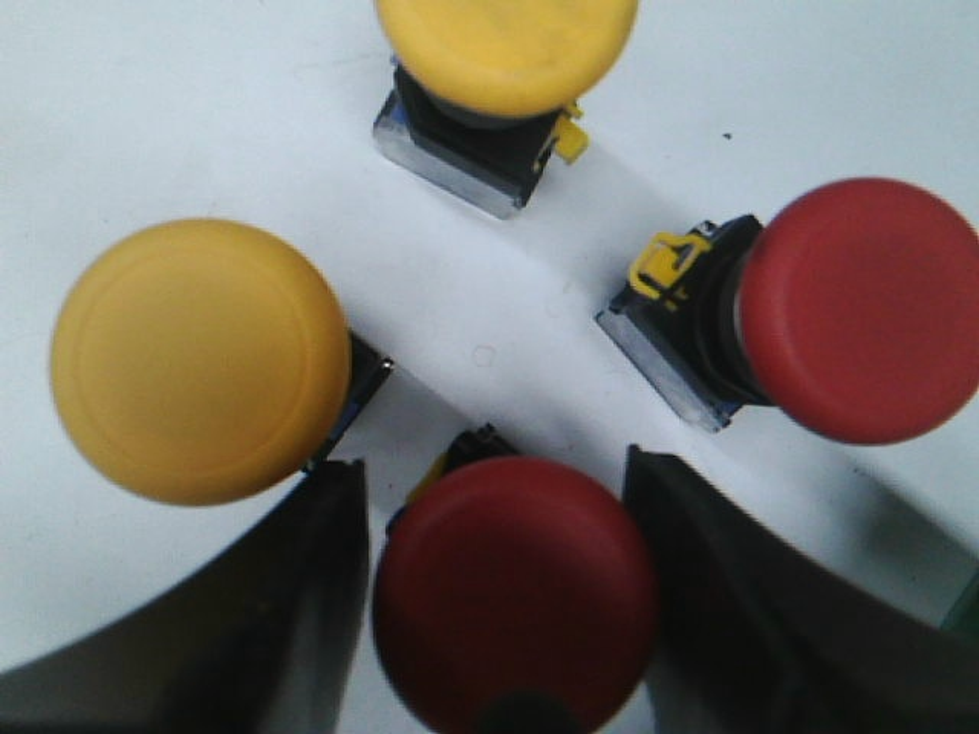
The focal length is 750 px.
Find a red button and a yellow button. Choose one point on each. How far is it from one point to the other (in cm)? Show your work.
Red button: at (516, 589), depth ≈ 9.8 cm
Yellow button: at (198, 360), depth ≈ 9.9 cm
Offset in the image plane ≈ 5.1 cm
Depth offset = 9.9 - 9.8 = 0.1 cm
Total distance = sqrt(offset in the image plane^2 + depth offset^2) = sqrt(5.1^2 + 0.1^2) = 5.1 cm
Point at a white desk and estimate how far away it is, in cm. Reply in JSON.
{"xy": [185, 123], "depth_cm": 17.6}
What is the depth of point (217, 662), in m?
0.07
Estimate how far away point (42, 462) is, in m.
0.17
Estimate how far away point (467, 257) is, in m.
0.18
